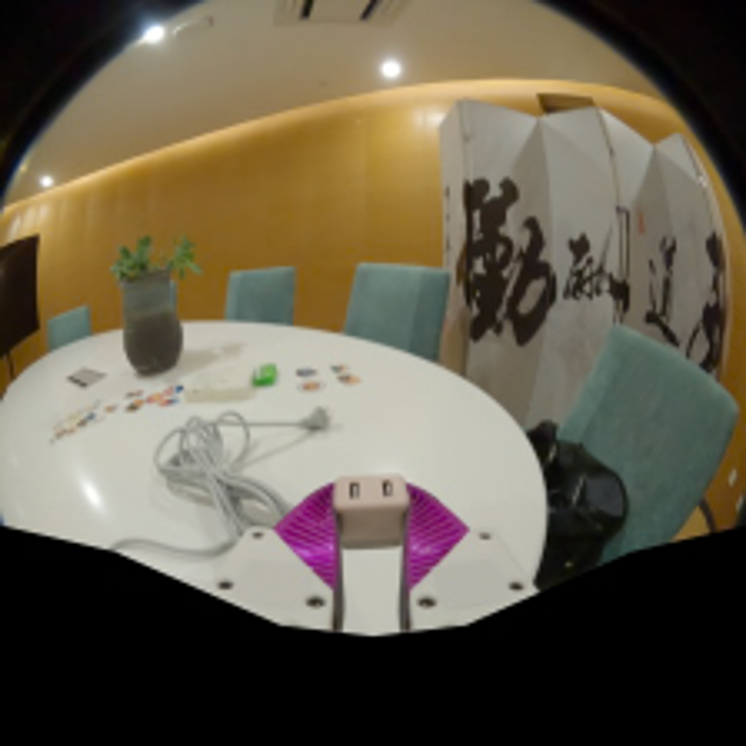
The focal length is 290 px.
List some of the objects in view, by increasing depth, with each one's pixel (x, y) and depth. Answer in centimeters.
- gray power cable: [201, 464]; 28.1 cm
- black bag: [584, 497]; 41.4 cm
- white power strip: [218, 384]; 54.5 cm
- dark gray vase: [151, 321]; 59.3 cm
- green box: [264, 374]; 61.3 cm
- teal chair: [404, 308]; 117.8 cm
- teal chair: [251, 294]; 156.0 cm

